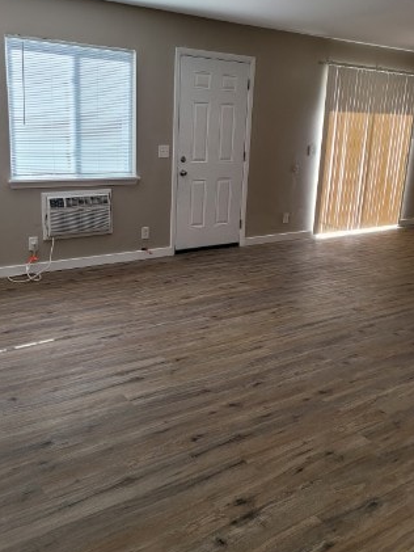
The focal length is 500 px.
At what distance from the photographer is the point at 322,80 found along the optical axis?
612 cm

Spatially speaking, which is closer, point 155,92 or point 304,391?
point 304,391

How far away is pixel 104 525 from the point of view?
1.85 metres

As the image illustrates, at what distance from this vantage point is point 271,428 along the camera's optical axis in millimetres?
2475

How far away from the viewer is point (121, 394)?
8.96 ft

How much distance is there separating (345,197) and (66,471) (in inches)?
224

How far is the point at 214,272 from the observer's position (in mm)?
4992

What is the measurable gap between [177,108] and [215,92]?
52cm

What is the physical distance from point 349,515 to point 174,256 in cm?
381

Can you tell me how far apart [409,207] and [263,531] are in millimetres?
7017

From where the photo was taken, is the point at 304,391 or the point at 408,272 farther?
the point at 408,272

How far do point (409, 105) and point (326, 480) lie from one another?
21.5 ft

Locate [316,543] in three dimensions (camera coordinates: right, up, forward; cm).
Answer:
(38, -94, 181)

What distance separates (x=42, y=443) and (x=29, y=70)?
3256mm

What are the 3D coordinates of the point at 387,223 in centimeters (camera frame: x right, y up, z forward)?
(272, 80, 759)

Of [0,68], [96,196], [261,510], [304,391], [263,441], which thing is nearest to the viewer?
[261,510]

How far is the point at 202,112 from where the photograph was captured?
5288 millimetres

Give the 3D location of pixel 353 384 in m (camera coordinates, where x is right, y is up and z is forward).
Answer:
(0.84, -0.62, 2.92)

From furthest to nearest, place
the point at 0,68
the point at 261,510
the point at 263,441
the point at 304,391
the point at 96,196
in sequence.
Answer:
1. the point at 96,196
2. the point at 0,68
3. the point at 304,391
4. the point at 263,441
5. the point at 261,510

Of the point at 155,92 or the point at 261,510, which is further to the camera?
the point at 155,92

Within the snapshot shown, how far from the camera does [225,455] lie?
7.41 feet

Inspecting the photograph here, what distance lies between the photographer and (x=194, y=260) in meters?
5.36

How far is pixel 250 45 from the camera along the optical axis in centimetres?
541
